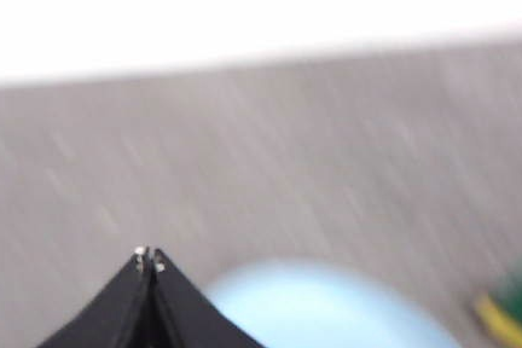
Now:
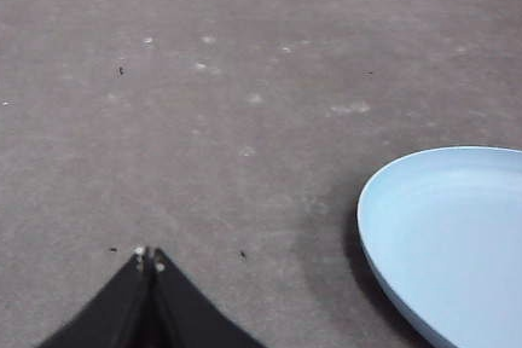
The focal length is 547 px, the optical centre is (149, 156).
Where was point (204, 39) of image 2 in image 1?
[64, 150]
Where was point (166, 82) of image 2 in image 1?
[28, 211]
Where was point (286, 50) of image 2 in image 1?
[137, 157]
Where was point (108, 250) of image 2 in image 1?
out of view
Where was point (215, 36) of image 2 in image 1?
[74, 146]
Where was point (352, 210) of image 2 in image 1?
hidden
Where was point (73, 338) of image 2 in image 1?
on the gripper
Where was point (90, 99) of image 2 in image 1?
out of view
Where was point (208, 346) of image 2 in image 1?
on the gripper
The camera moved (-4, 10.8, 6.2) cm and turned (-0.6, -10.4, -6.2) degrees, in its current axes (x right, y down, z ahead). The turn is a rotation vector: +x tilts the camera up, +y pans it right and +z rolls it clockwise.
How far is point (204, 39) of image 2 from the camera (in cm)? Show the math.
In image 1: (64, 150)
Lens distortion: small
Corrected for the turn = (64, 150) rotated by (0.6, 10.4, 6.2) degrees = (165, 141)
Parallax in y = 141 - 39 = 102 px
Pixels from centre = 141 - 156 = -15 px
Depth = (focal length · move down - pixels from centre · move ahead) / parallax = (547 · 10.8 - (-15) · 6.2) / 102 = (5907.6 - (-93)) / 102 = 6000.6 / 102 = 58.8 cm
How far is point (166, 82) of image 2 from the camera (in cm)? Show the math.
In image 1: (28, 211)
Lens distortion: small
Corrected for the turn = (28, 211) rotated by (0.6, 10.4, 6.2) degrees = (124, 196)
Parallax in y = 196 - 82 = 114 px
Pixels from centre = 196 - 156 = 40 px
Depth = (focal length · move down - pixels from centre · move ahead) / parallax = (547 · 10.8 - 40 · 6.2) / 114 = (5907.6 - 248) / 114 = 5659.6 / 114 = 49.6 cm
